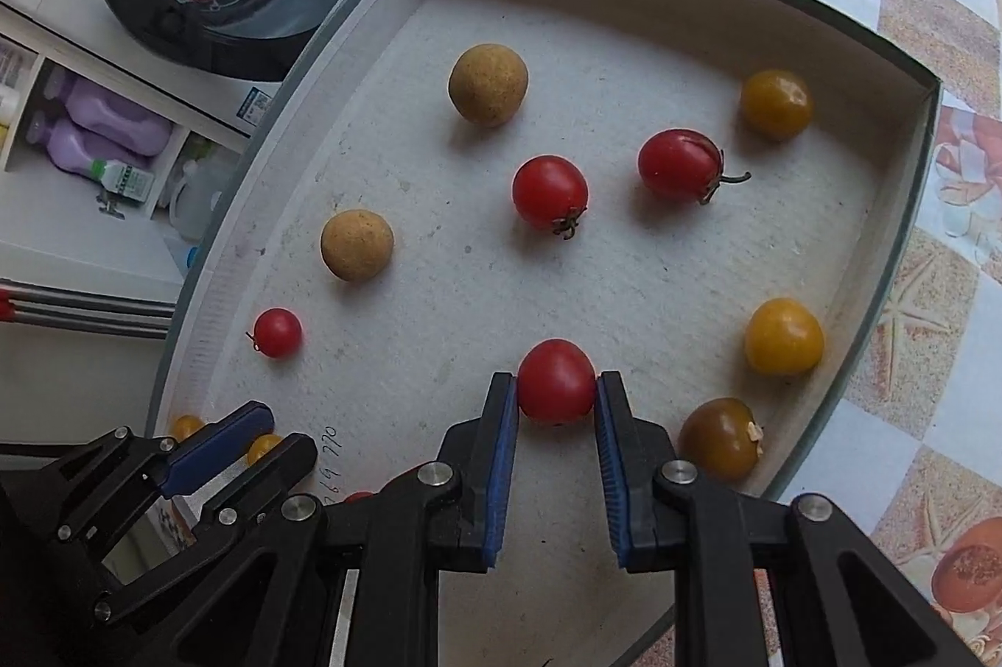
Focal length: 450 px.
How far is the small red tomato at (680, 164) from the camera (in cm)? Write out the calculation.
Actual size ~ 2.3 cm
Endpoints: (650, 139), (713, 192)
Size in pixels = sqrt((713 - 650)**2 + (192 - 139)**2) = 82 px
Distance = focal length * actual size / size in pixels = 450 * 2.3 / 82 = 12.6 cm
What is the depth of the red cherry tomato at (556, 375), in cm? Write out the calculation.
Actual size ~ 2.2 cm
Endpoints: (556, 339), (556, 423)
Size in pixels = 423 - 339 = 84 px
Distance = focal length * actual size / size in pixels = 450 * 2.2 / 84 = 11.8 cm
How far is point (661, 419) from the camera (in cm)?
12.4
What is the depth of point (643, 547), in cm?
6.4
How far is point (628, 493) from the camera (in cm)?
7.4
